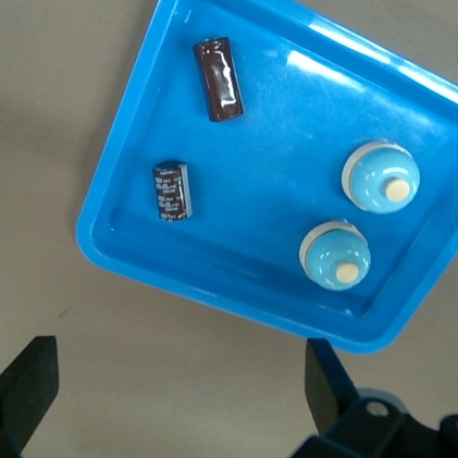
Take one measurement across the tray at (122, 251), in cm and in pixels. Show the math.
Actual size ≈ 26.4 cm
Edge pixels: (224, 310), (361, 36)
Size in the image = sqrt((361 - 224)^2 + (310 - 36)^2) = 306 px
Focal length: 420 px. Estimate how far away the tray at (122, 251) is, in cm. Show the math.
Distance from the camera = focal length * actual size / size in the image = 420 * 26.4 / 306 = 36.2 cm
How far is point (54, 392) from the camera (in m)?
0.150
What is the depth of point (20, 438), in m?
0.120
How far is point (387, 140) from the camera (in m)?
0.377
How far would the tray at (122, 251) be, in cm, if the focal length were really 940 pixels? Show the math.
Distance from the camera = focal length * actual size / size in the image = 940 * 26.4 / 306 = 81.1 cm
